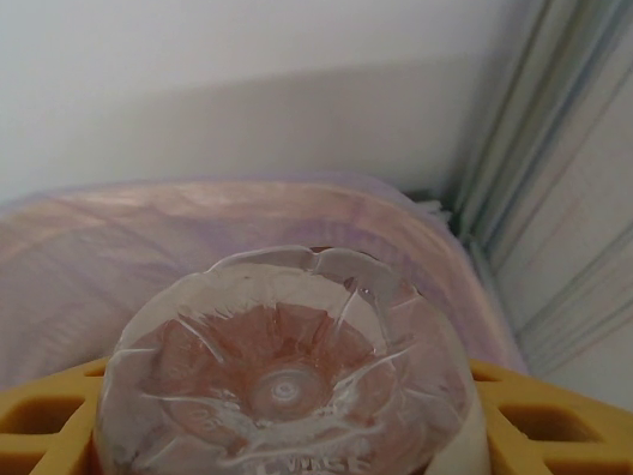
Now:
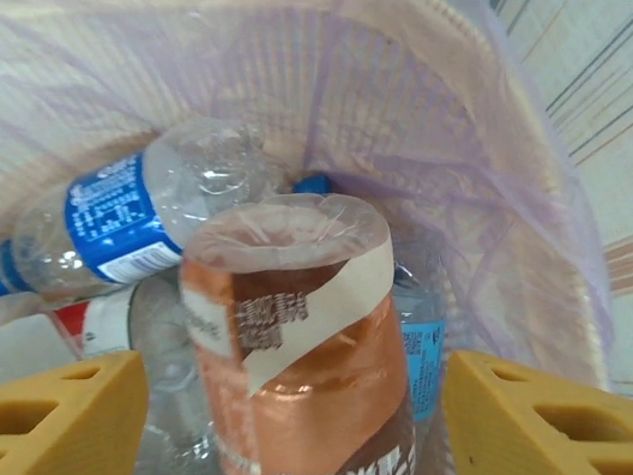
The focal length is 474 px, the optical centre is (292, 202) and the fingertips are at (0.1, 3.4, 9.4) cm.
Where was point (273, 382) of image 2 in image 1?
out of view
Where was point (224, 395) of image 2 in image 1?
out of view
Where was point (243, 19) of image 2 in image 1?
[285, 228]
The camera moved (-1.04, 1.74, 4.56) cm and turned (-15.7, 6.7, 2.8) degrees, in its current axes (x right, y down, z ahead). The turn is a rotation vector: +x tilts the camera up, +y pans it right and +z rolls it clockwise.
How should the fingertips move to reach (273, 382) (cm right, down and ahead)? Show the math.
Same point in image 1: out of view, so can't triangulate
Depth ≈ 10.7 cm
Right of the camera = (x - centre x) · depth / focal length = (273 - 292) · 10.7 / 474 = -0.4 cm
Down from the camera = (y - centre y) · depth / focal length = (382 - 202) · 10.7 / 474 = 4.1 cm
Offset = (right, down, depth) - fingertips = (-0.4, 4.1, 10.7) - (0.1, 3.4, 9.4) = (-0.5, 0.7, 1.3) cm
If I closed now, would that point be between the fingertips? maybe
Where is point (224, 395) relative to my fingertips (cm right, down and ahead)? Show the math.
Same point in image 1: out of view, so can't triangulate
Depth ≈ 11.5 cm
Right of the camera = (x - centre x) · depth / focal length = (224 - 292) · 11.5 / 474 = -1.6 cm
Down from the camera = (y - centre y) · depth / focal length = (395 - 202) · 11.5 / 474 = 4.7 cm
Offset = (right, down, depth) - fingertips = (-1.6, 4.7, 11.5) - (0.1, 3.4, 9.4) = (-1.7, 1.3, 2.1) cm
If I closed now, would that point be between the fingertips? no
